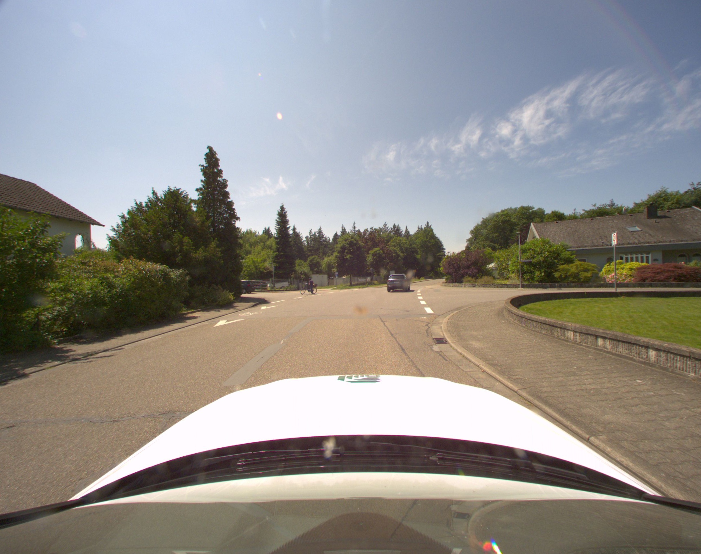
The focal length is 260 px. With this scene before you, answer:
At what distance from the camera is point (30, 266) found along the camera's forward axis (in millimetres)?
5937

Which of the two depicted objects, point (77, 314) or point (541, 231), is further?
point (541, 231)

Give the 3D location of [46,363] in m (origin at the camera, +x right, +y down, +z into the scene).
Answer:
(-6.21, 1.76, 5.29)

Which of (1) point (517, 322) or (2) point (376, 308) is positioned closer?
(1) point (517, 322)

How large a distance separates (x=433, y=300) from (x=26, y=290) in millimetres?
14777

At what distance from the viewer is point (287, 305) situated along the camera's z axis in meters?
15.1

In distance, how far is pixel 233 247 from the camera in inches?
822

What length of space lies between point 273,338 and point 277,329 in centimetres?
129

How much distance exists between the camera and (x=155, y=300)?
10.00m

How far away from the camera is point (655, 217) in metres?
26.8

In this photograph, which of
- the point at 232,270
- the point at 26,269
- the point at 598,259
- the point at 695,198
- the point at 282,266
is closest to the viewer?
the point at 26,269

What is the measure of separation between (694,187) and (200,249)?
12047 cm

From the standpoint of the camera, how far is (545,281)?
24.0 metres

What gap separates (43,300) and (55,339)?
39.9 inches

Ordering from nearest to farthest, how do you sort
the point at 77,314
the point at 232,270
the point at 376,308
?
the point at 77,314
the point at 376,308
the point at 232,270

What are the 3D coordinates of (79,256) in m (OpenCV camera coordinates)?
(-6.93, -0.48, 6.58)

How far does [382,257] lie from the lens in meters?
50.9

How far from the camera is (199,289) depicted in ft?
49.0

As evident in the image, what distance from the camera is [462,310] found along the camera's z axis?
10.5 meters

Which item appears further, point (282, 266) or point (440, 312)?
point (282, 266)

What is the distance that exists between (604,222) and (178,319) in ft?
130

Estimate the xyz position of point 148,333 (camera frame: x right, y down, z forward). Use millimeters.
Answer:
(-6432, 1789, 8139)

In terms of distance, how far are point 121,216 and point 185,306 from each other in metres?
7.49
